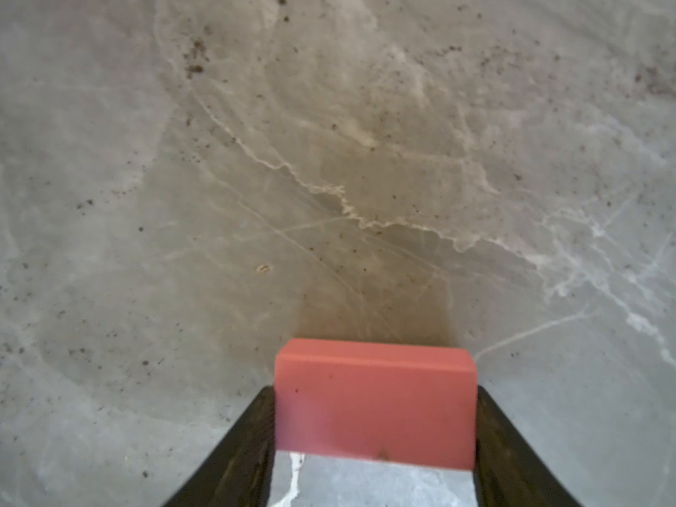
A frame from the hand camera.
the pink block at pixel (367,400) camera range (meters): 0.086
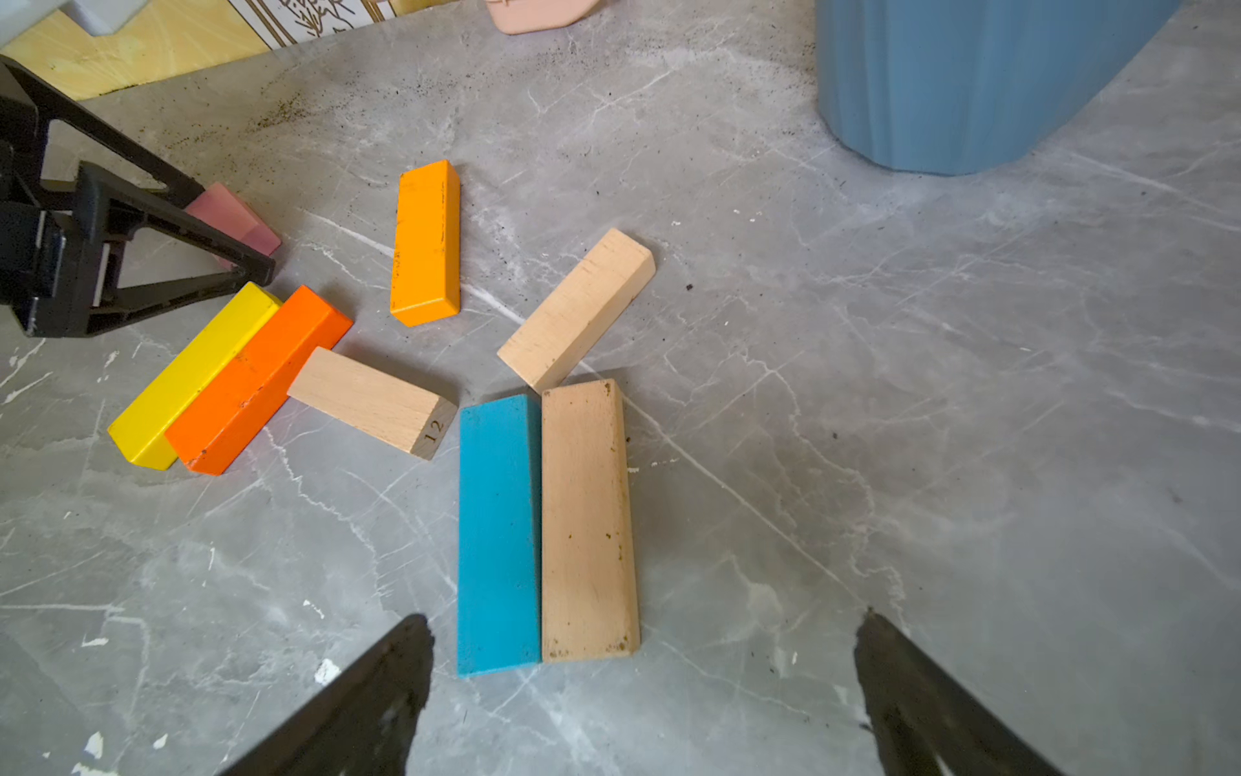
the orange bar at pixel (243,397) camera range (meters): 0.203
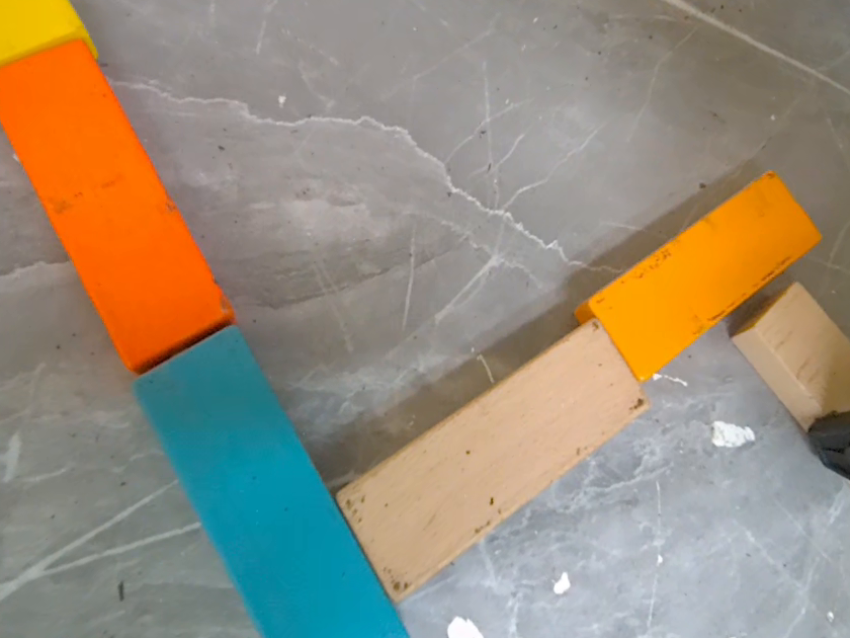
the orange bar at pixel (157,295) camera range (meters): 0.180
